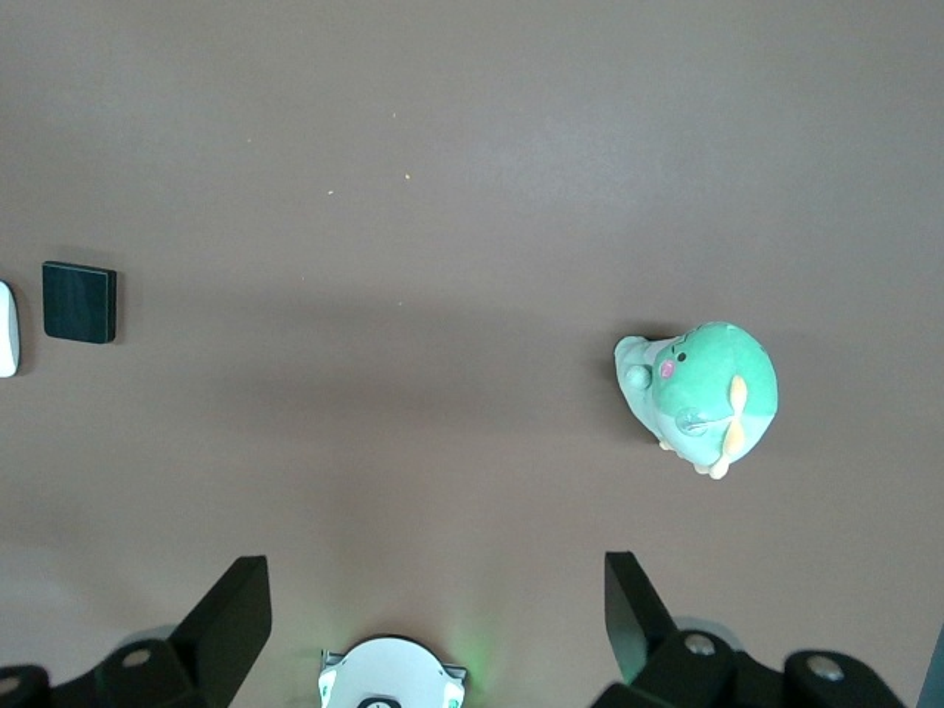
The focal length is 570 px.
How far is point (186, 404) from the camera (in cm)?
66.3
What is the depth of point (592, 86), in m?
0.57
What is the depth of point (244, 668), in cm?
13.2
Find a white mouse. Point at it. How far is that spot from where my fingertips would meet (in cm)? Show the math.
Where the fingertips would meet: pixel (437, 564), depth ≈ 16.4 cm
White mouse: pixel (8, 306), depth ≈ 62.9 cm
Ahead = object depth - fingertip depth = 62.9 - 16.4 = 46.5 cm
Right of the fingertips ≈ -50.9 cm
Down from the fingertips ≈ -11.6 cm
Distance = sqrt(ahead^2 + right^2 + down^2) = sqrt(46.5^2 + (-50.9)^2 + (-11.6)^2) = 69.9 cm
